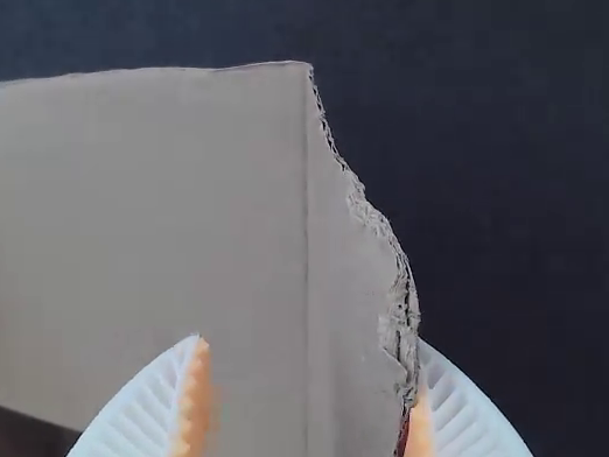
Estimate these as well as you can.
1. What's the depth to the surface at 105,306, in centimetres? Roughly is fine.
Approximately 20 cm.
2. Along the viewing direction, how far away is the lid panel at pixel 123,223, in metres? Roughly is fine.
0.19 m.
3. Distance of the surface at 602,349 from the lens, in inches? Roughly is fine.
About 10 in.
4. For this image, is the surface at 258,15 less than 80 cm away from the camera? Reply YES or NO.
YES
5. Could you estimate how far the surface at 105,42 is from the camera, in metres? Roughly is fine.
Approximately 0.39 m.
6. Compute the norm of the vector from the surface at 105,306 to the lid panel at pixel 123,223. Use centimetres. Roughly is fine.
Estimated: 3 cm.
